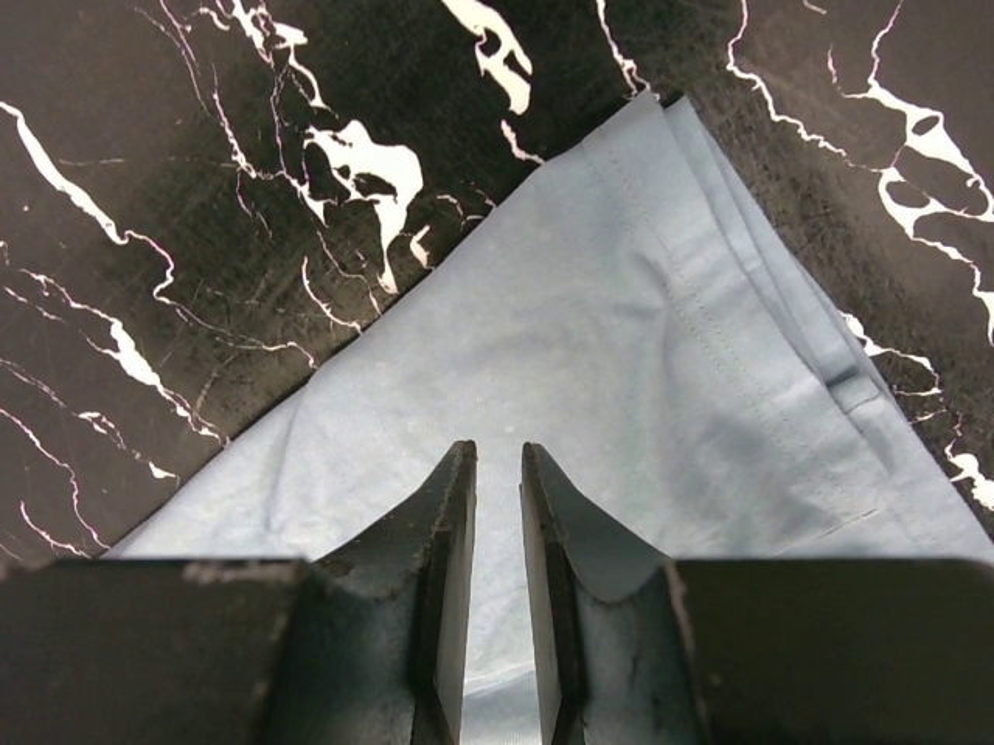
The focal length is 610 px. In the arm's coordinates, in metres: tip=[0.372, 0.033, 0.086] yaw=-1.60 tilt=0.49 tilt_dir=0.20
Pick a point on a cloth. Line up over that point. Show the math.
Cloth: at (626, 322)
Spot straight below the gripper: (523, 354)
Gap right in the image ≈ 0.036 m
Gap up in the image ≈ 0.012 m
Image right, in the arm's axes = (cos(yaw), sin(yaw)) = (cos(-1.60), sin(-1.60)) = (-0.029, -1.000)
Image up, in the arm's axes = (-sin(yaw), cos(yaw)) = (1.000, -0.029)
Move = gap right · image right + gap up · image up = 0.036 · (-0.029, -1.000) + 0.012 · (1.000, -0.029) = (0.011, -0.036) m
Goal = tip + move = (0.372, 0.033) + (0.011, -0.036) = (0.383, -0.003) m
Length of the move = √(0.011² + (-0.036)²) = 0.038 m
Already lined up (within 0.02 m)? 0.038 ≥ 0.02, so no
